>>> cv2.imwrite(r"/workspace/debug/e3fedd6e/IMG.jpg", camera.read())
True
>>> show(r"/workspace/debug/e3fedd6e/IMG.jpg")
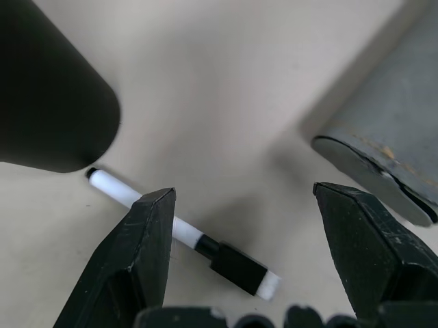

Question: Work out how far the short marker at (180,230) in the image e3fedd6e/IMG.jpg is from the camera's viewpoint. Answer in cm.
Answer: About 13.5 centimeters.

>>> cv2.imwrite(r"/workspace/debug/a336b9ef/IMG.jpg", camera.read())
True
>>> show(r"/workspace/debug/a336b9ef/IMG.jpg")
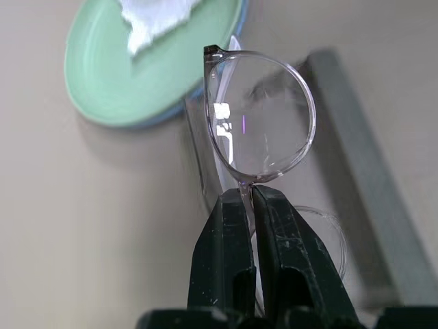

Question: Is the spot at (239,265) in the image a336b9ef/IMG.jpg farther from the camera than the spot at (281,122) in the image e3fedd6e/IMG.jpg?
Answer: No.

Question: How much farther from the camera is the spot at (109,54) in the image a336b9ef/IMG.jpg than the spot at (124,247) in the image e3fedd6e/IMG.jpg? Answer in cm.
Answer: 19.8 centimeters.

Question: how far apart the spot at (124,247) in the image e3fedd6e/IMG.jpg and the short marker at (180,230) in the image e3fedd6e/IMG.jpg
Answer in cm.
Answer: About 7.1 centimeters.

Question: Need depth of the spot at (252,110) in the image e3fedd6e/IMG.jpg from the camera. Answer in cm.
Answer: About 14.8 centimeters.

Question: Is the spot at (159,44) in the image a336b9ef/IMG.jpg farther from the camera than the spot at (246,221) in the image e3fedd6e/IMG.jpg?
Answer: Yes.

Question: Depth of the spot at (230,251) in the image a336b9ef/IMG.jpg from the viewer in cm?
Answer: About 6.5 centimeters.

